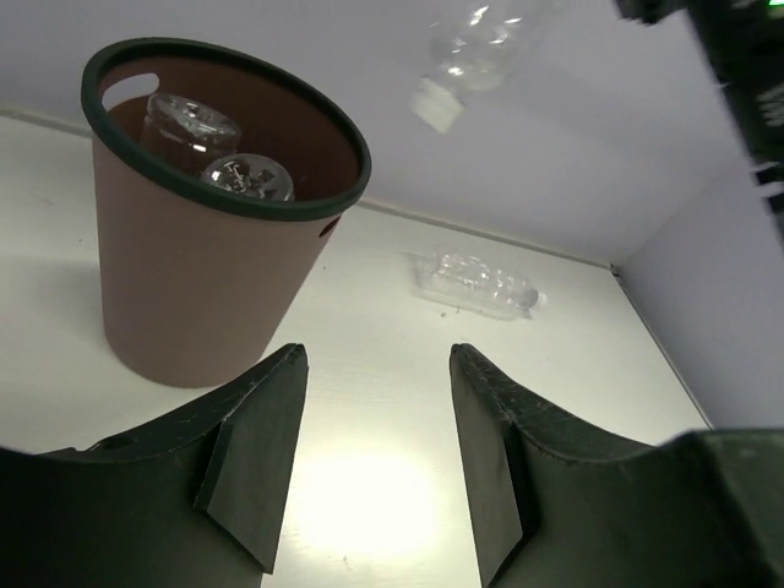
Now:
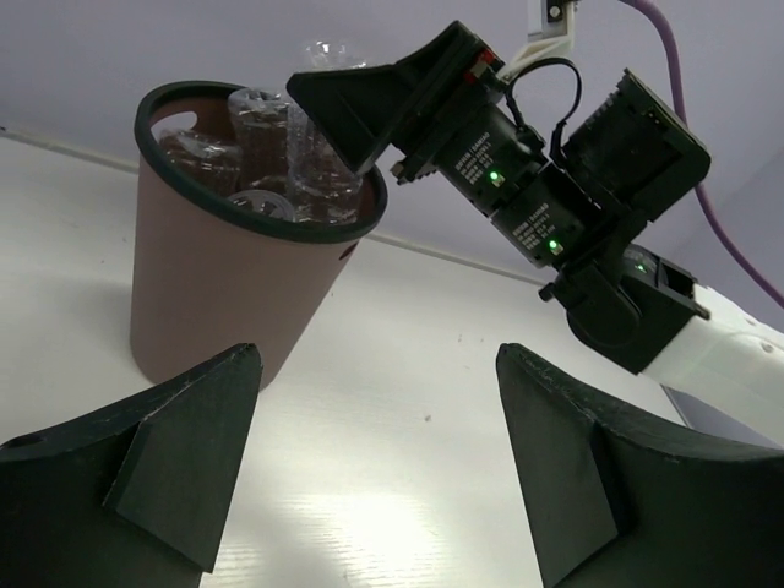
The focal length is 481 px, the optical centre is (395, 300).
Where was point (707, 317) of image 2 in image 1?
moved
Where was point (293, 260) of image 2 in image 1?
[269, 239]
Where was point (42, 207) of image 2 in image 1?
[0, 183]
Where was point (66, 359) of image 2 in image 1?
[36, 348]
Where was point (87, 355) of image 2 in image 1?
[59, 343]
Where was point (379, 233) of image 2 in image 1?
[366, 199]
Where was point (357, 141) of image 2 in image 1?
moved
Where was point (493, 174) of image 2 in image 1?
moved
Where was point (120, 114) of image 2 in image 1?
hidden
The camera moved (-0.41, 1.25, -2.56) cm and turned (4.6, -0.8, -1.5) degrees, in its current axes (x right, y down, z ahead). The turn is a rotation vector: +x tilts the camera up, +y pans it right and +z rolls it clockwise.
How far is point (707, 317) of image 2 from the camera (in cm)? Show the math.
Match in image 1: it moved, so can't triangulate
Depth by eye ~ 29.6 cm
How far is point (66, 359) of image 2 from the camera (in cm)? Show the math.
Match in image 1: (36, 348)
Lens distortion: small
With the camera's turn undone = (36, 348) rotated by (-4.6, 0.8, 1.5) degrees = (41, 377)
Disparity in x = 41 - 66 = -25 px
Pixels from centre = 41 - 395 = -354 px
Depth = (focal length * move right - pixels from centre * move ahead) / disparity = (481 * (-0.41) - (-354) * (-2.56)) / (-25) = (-197.21 - 906.24) / (-25) = -1103.45 / (-25) = 44.1 cm
